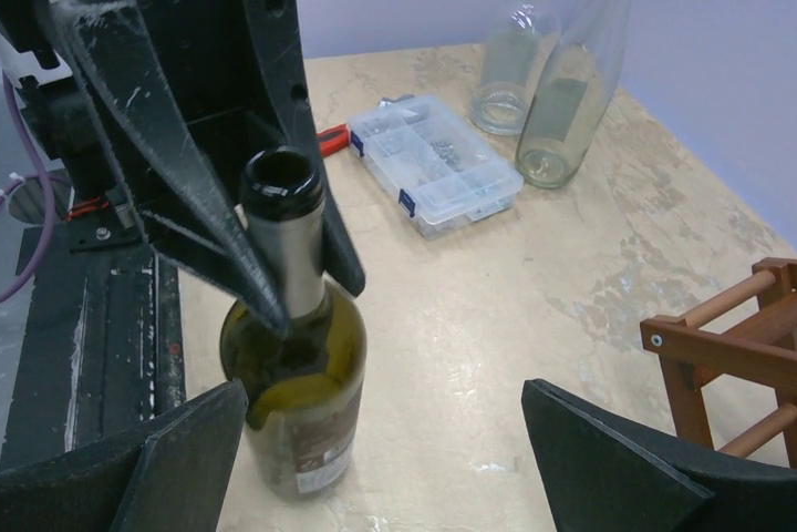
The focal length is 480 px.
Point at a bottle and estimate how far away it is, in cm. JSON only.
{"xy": [580, 77], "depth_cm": 49.6}
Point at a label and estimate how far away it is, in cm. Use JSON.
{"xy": [322, 438], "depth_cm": 26.0}
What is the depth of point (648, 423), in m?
0.428
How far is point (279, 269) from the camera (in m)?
0.177
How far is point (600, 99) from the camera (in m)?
0.515
